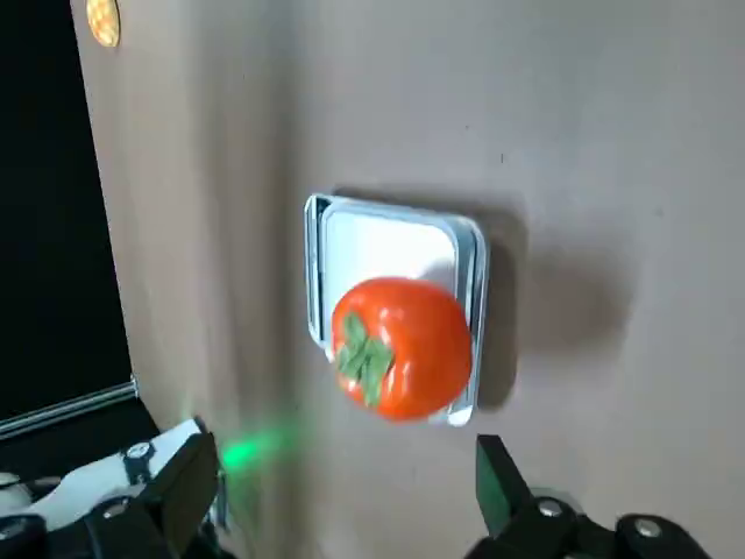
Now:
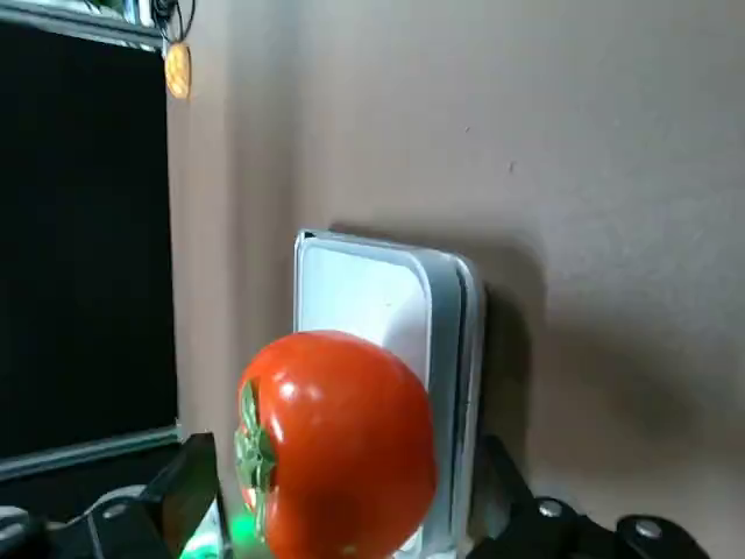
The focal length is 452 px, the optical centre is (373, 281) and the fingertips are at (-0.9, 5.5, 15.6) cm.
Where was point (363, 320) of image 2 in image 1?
[400, 265]
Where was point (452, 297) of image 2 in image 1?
[469, 247]
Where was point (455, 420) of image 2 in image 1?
[471, 328]
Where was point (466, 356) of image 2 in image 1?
[478, 286]
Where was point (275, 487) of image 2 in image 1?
[391, 369]
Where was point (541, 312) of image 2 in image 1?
[526, 254]
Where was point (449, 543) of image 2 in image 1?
[467, 403]
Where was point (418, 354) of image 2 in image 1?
[449, 286]
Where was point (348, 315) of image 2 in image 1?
[381, 262]
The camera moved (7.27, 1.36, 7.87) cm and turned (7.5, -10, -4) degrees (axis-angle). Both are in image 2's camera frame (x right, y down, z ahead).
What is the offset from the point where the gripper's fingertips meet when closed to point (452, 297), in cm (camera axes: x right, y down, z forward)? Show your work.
Match in image 1: (469, 247)
Lens distortion: small
Corrected for the turn = (469, 247) rotated by (-7.5, 10, 4) degrees = (556, 316)
Parallax in x = 556 - 452 = 104 px
Pixels from centre = 556 - 373 = 183 px
Depth = (focal length * move right - pixels from centre * move ahead) / parallax = (452 * 7.27 - 183 * 7.87) / 104 = (3286.04 - 1440.21) / 104 = 1845.83 / 104 = 17.7 cm
Right of the camera = (x - centre x) * depth / focal length = (452 - 373) * 17.7 / 452 = 3.1 cm
Down from the camera = (y - centre y) * depth / focal length = (297 - 281) * 17.7 / 452 = 0.6 cm
From the fingertips = (right, down, depth) - fingertips = (3.1, 0.6, 17.7) - (-0.9, 5.5, 15.6) = (4.0, -4.9, 2.1) cm
Between the fingers? no
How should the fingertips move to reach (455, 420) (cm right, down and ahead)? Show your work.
Match in image 1: (471, 328)
Lens distortion: small
Corrected for the turn = (471, 328) rotated by (-7.5, 10, 4) degrees = (555, 404)
Parallax in x = 555 - 455 = 100 px
Pixels from centre = 555 - 373 = 182 px
Depth = (focal length * move right - pixels from centre * move ahead) / parallax = (452 * 7.27 - 182 * 7.87) / 100 = (3286.04 - 1432.34) / 100 = 1853.7 / 100 = 18.5 cm
Right of the camera = (x - centre x) * depth / focal length = (455 - 373) * 18.5 / 452 = 3.4 cm
Down from the camera = (y - centre y) * depth / focal length = (420 - 281) * 18.5 / 452 = 5.7 cm
From the fingertips = (right, down, depth) - fingertips = (3.4, 5.7, 18.5) - (-0.9, 5.5, 15.6) = (4.3, 0.2, 2.9) cm
Between the fingers? no
